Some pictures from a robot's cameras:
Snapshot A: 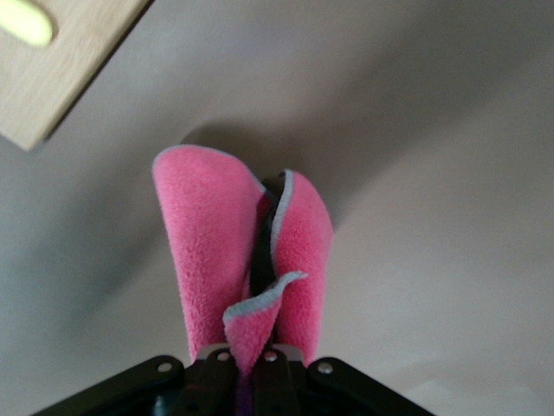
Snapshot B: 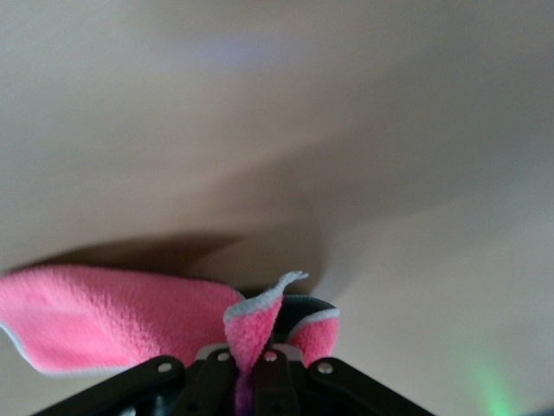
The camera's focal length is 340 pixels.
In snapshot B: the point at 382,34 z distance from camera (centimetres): 14.7
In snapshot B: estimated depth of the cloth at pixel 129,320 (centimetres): 16.9
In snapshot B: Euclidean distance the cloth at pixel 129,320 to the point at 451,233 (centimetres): 20.3
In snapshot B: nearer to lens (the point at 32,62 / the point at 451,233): point at 32,62
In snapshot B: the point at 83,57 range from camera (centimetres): 13.9
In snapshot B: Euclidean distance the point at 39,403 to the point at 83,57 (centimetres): 29.4
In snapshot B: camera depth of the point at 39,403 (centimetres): 28.1
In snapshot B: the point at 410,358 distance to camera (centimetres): 31.3
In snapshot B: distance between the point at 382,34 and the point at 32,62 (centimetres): 15.0
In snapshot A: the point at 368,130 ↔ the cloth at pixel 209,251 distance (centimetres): 16.7
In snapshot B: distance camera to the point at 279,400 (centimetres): 8.9
